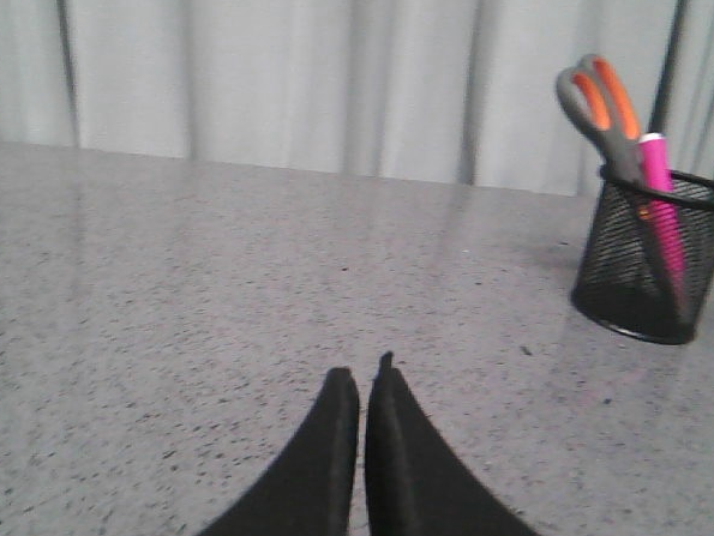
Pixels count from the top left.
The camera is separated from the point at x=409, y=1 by 0.556 meters.
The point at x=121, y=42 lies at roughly 0.524 meters from the camera.
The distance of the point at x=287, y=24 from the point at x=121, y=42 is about 0.148 meters.
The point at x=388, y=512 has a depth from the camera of 0.079 meters.
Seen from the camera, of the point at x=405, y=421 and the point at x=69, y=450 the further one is the point at x=69, y=450.
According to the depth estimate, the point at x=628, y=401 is 0.313 meters from the camera.
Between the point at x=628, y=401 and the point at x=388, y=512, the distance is 0.274 meters.
